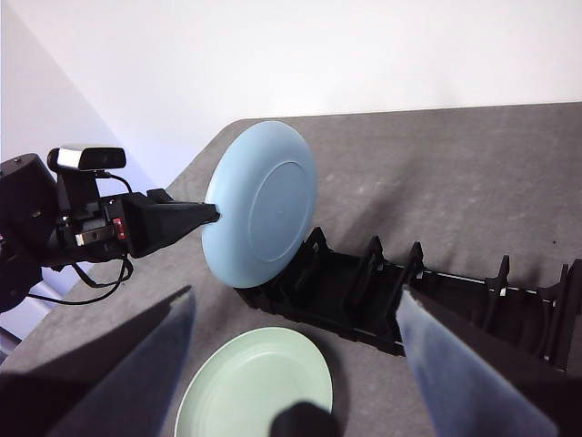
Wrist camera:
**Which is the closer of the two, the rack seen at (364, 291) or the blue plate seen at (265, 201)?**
The blue plate

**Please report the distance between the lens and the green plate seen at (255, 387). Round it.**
0.52 meters

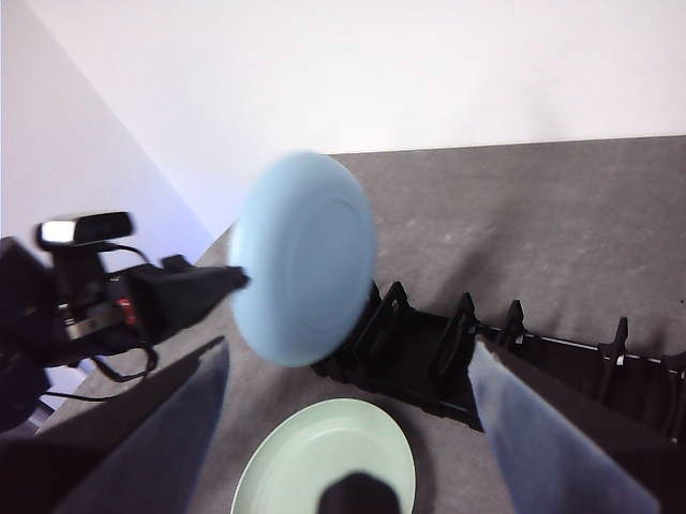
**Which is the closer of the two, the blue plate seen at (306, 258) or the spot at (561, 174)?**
The blue plate seen at (306, 258)

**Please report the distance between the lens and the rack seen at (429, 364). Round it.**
0.50 meters

